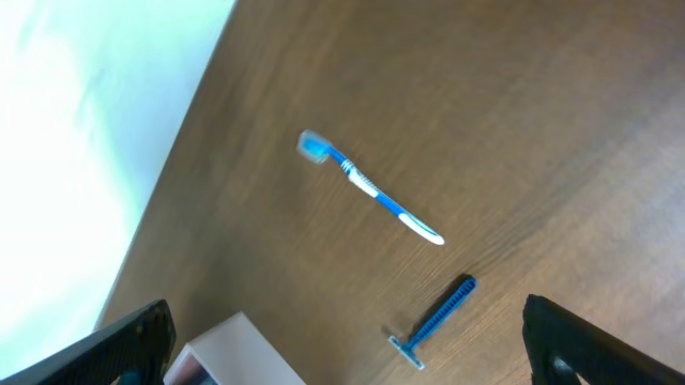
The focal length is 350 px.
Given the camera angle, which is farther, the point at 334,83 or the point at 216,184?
the point at 216,184

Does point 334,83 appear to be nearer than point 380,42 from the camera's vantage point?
No

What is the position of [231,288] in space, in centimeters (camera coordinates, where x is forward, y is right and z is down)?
(48.2, -15.0, 13.5)

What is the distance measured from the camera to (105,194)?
47.7 cm

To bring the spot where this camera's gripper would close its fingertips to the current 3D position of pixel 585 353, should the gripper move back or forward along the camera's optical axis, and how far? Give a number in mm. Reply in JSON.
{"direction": "back", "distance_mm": 25}

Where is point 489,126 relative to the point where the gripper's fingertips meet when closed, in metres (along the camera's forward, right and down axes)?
(0.221, 0.137, -0.094)

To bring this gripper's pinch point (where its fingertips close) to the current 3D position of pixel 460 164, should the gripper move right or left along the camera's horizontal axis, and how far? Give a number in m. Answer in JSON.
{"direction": "right", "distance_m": 0.116}

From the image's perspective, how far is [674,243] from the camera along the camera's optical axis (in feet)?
0.883

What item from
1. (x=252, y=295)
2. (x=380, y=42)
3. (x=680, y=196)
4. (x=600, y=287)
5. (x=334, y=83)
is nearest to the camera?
(x=680, y=196)

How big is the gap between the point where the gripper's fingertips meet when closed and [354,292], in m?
0.314

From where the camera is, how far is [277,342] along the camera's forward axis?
1.498 feet

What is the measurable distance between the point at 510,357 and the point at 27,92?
526 mm

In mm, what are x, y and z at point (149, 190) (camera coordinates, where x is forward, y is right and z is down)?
(537, -295, -1)

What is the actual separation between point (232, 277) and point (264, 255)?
0.227 ft

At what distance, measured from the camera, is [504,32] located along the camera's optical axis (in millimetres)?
302

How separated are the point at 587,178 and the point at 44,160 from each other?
0.544 meters

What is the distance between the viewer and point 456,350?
0.354 metres

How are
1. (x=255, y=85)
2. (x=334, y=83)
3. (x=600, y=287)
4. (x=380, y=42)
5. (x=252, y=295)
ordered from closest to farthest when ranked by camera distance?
(x=600, y=287) → (x=380, y=42) → (x=334, y=83) → (x=255, y=85) → (x=252, y=295)

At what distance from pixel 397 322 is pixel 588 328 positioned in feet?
1.073

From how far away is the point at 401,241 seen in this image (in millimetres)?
366

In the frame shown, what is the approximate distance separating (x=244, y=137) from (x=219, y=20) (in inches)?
5.88

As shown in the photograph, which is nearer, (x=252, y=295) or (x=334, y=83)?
(x=334, y=83)

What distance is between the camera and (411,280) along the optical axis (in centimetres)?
36.6

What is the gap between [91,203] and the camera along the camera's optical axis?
0.469 m

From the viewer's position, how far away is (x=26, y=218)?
410 millimetres

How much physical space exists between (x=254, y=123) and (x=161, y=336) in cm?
36.9

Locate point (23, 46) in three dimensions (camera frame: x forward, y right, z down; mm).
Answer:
(301, -277, -127)
